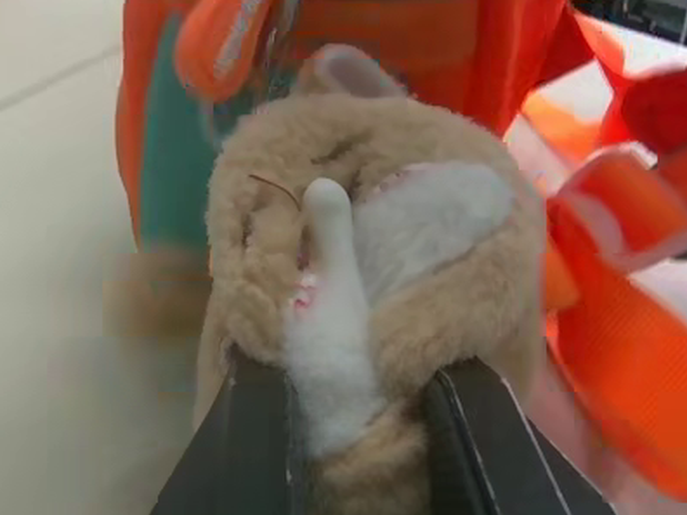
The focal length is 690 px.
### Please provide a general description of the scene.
A fluffy tan and white object is positioned between two dark gripper fingers. Behind it are bright orange items and a teal area, and a pale, plain surface is visible on the left.

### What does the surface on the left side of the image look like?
The surface is pale, smooth and plain.

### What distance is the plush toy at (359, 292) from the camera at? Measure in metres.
Approx. 0.087 m.

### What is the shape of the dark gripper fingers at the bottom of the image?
Flat-sided and straight-edged

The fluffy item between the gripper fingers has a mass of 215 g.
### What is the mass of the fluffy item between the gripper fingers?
215 g

